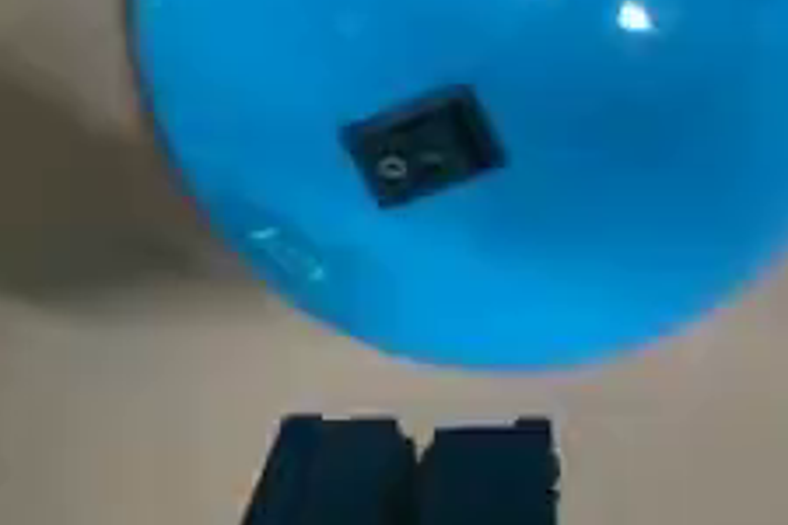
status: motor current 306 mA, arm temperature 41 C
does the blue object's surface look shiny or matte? it looks shiny, with a bright reflection on it.
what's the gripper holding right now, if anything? nothing
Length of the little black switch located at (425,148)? It's about 2.0 cm long.
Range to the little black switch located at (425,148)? I'd estimate 19.4 cm.
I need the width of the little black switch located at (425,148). I'd put it at 1.4 cm.
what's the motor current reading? the motor current is 306 mA.
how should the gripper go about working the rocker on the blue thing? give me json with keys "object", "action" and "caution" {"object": "black rocker switch", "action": "press down gently on one side with a closed fingertip", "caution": "keep the rounded blue body steady so it doesn't shift"}
